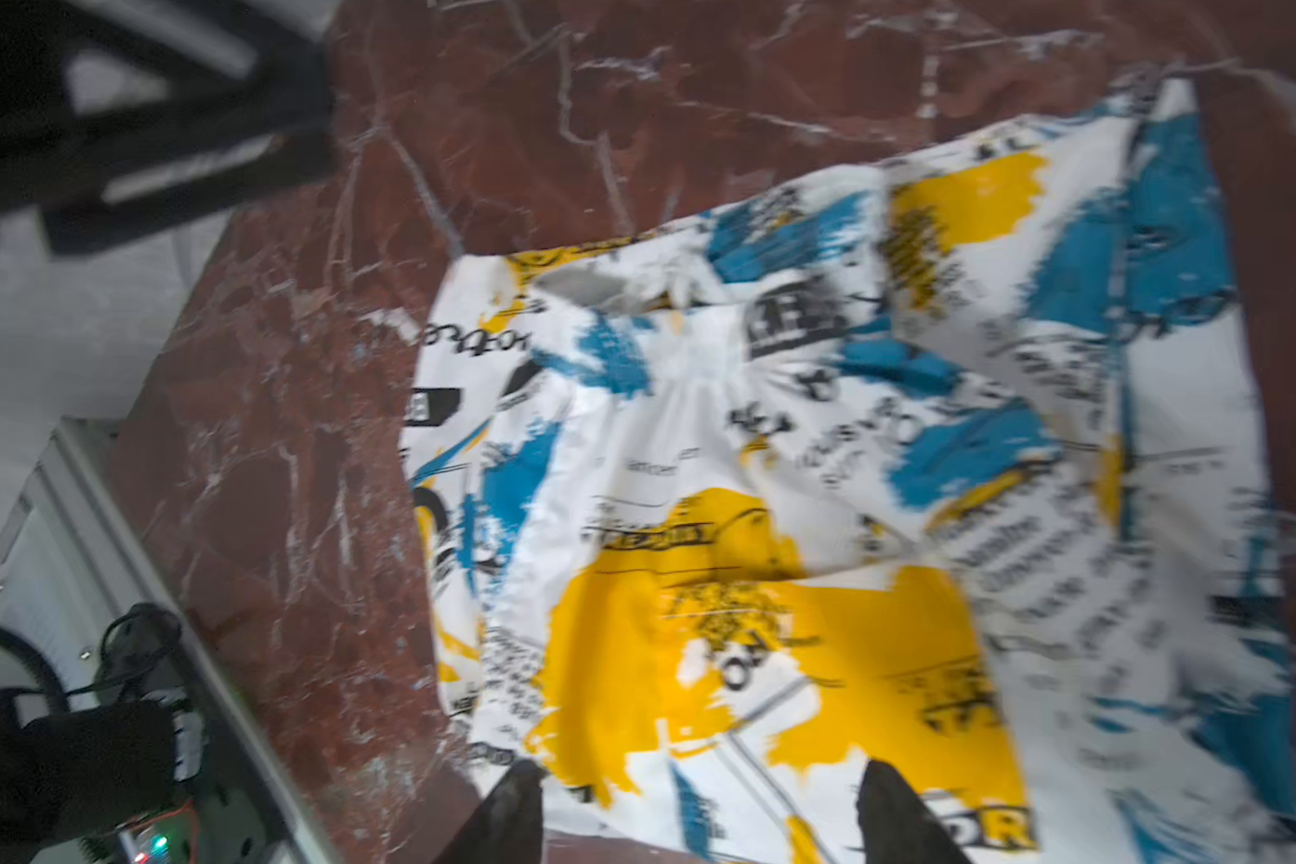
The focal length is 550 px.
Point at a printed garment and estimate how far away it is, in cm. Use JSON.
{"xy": [837, 454], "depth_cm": 17.0}
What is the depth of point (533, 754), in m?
0.20
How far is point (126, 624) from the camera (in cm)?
37.3
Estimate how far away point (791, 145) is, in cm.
25.8
